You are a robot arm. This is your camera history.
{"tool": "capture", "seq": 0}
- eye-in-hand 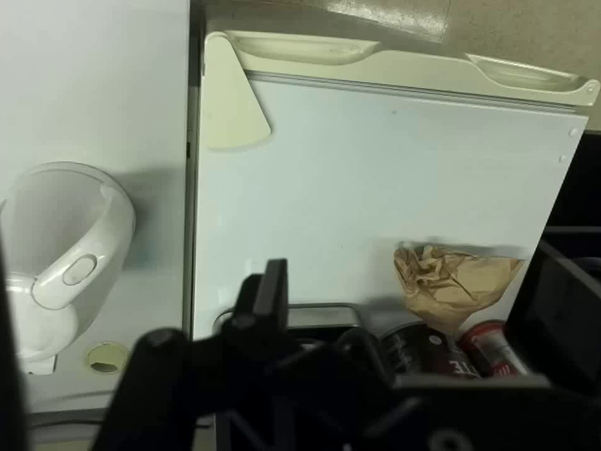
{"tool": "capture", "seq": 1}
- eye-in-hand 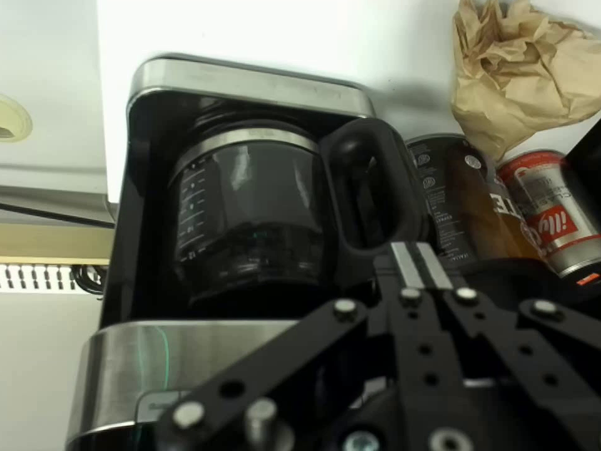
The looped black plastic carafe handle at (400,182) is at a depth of 29.1 centimeters.
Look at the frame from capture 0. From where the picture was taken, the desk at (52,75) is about 54.2 centimeters away.
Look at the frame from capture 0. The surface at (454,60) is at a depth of 49.2 centimeters.
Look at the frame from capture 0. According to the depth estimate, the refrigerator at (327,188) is 53.5 centimeters from the camera.
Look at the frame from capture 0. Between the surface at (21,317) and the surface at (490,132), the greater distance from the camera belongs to the surface at (490,132).
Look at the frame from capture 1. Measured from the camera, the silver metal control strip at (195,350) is 21.2 centimeters away.
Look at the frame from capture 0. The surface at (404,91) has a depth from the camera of 50.0 centimeters.
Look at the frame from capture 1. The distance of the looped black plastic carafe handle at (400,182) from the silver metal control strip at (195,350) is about 16.1 centimeters.
